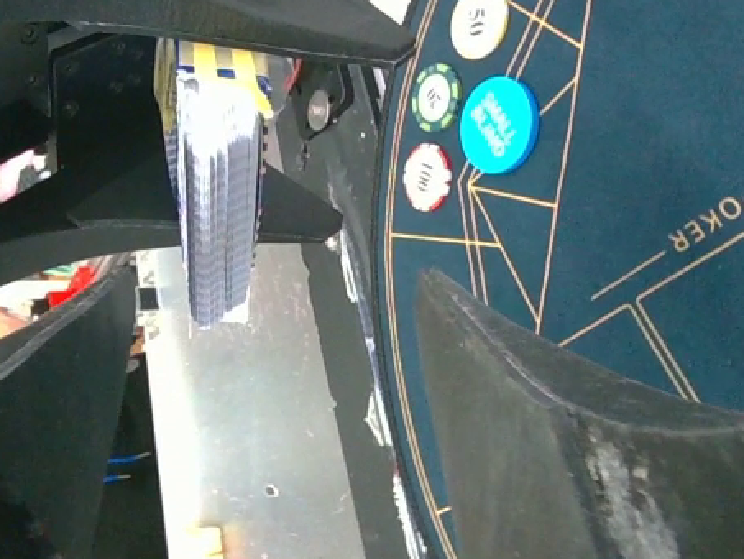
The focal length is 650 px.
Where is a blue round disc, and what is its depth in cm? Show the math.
Position in the image: (500, 114)
Endpoints: (500, 76), (500, 173)
Size in pixels = 173 - 76 = 97 px
Physical size ~ 5.0 cm
Depth = focal length * physical size / size in pixels = 650 * 5.0 / 97 = 33.5 cm
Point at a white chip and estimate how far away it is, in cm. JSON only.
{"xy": [482, 10], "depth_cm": 34.9}
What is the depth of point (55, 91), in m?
0.186
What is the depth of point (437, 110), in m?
0.378
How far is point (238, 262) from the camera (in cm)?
15.0
